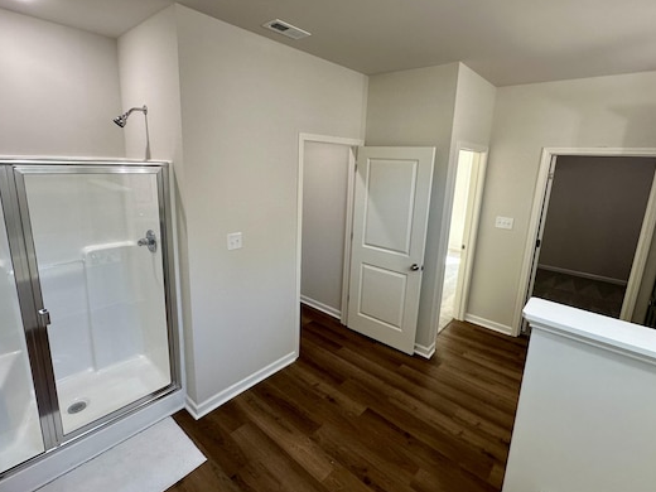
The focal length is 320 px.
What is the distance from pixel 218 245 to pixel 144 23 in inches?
61.0

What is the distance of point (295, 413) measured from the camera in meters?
2.44

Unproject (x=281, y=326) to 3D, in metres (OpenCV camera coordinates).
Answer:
(-0.41, 0.69, 2.87)

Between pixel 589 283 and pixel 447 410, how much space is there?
4423 millimetres

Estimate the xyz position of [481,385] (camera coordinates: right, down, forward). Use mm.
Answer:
(1319, 1188, 2827)

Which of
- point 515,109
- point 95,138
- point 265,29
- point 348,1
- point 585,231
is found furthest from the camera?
point 585,231

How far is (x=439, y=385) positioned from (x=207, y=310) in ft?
6.61

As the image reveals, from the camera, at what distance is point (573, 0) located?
152cm

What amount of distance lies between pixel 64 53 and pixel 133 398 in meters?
2.50

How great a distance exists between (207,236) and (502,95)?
3.19 m

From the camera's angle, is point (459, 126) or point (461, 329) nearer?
point (459, 126)

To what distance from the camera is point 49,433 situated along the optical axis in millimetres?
1936

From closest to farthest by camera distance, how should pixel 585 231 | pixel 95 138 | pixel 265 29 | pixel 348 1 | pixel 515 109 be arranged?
1. pixel 348 1
2. pixel 265 29
3. pixel 95 138
4. pixel 515 109
5. pixel 585 231

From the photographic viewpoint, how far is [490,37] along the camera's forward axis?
2.01 m

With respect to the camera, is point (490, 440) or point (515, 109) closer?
point (490, 440)

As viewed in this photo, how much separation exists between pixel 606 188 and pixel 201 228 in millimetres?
6230

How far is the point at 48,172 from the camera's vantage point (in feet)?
5.67

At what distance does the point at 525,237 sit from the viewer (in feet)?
10.9

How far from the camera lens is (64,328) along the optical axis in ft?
8.18

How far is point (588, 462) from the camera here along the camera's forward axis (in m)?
1.12

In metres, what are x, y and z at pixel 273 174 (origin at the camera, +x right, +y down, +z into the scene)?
(-0.42, -0.56, 2.44)

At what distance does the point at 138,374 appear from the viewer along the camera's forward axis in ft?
8.62

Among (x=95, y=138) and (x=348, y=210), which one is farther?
(x=348, y=210)
